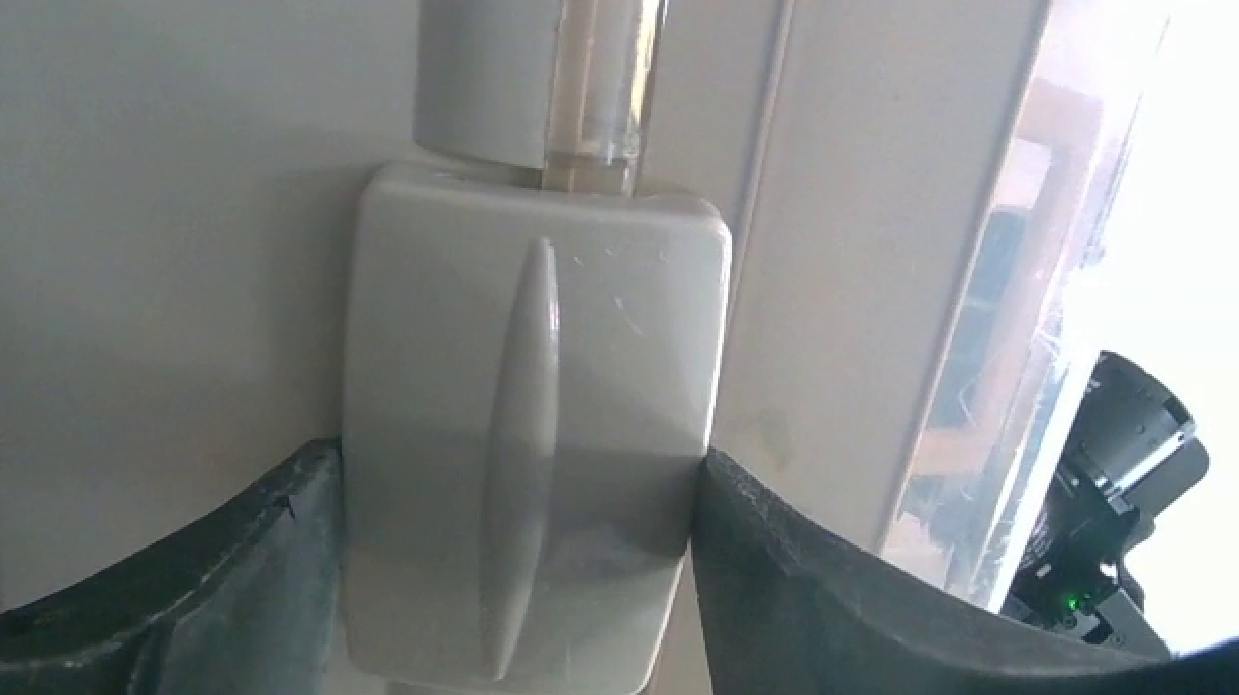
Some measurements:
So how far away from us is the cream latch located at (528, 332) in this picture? ~12.7 centimeters
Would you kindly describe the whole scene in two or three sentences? Two dark gripper fingers are on either side of a pale, glossy rectangular piece with a raised ridge down its middle, set against a light-coloured surface. Above it are a pale rounded part and a clear, shiny strip. On the right there is a transparent panel edge, and beyond it a black mechanical device against a very bright background.
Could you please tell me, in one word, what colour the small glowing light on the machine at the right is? Green
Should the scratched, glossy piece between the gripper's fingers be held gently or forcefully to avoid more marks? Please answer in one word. Gently
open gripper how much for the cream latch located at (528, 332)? ~5.5 centimeters
